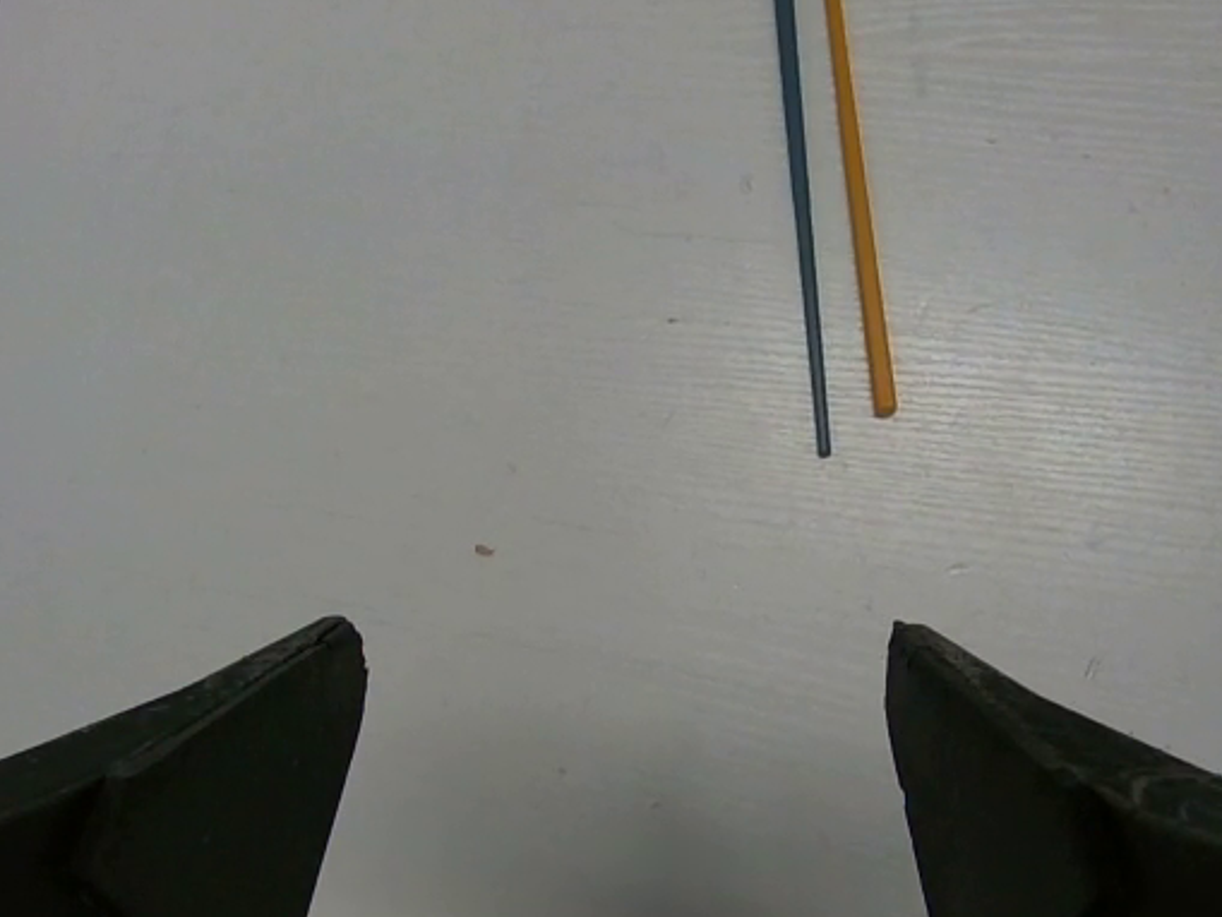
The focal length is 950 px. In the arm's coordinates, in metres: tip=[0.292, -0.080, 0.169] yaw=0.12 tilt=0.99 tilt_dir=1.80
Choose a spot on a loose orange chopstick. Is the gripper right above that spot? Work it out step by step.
Loose orange chopstick: at (863, 219)
Spot straight below the gripper: (723, 636)
Offset right in the picture ≈ 0.046 m
Offset up in the picture ≈ 0.133 m
Picture right, in the arm's axes = (cos(yaw), sin(yaw)) = (cos(0.12), sin(0.12)) = (0.993, 0.120)
Picture up, in the arm's axes = (-sin(yaw), cos(yaw)) = (-0.120, 0.993)
Move = offset right × picture right + offset up × picture up = 0.046 × (0.993, 0.120) + 0.133 × (-0.120, 0.993) = (0.030, 0.138) m
Goal = tip + move = (0.292, -0.080) + (0.030, 0.138) = (0.322, 0.058) m
Length of the move = √(0.030² + 0.138²) = 0.141 m
Lined up (within 0.02 m)? 0.141 ≥ 0.02, so no
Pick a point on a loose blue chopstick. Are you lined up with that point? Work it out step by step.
Loose blue chopstick: at (805, 219)
Spot straight below the gripper: (723, 636)
Offset right in the picture ≈ 0.028 m
Offset up in the picture ≈ 0.135 m
Picture right, in the arm's axes = (cos(yaw), sin(yaw)) = (cos(0.12), sin(0.12)) = (0.993, 0.120)
Picture up, in the arm's axes = (-sin(yaw), cos(yaw)) = (-0.120, 0.993)
Move = offset right × picture right + offset up × picture up = 0.028 × (0.993, 0.120) + 0.135 × (-0.120, 0.993) = (0.012, 0.137) m
Goal = tip + move = (0.292, -0.080) + (0.012, 0.137) = (0.304, 0.057) m
Length of the move = √(0.012² + 0.137²) = 0.138 m
Lined up (within 0.02 m)? 0.138 ≥ 0.02, so no
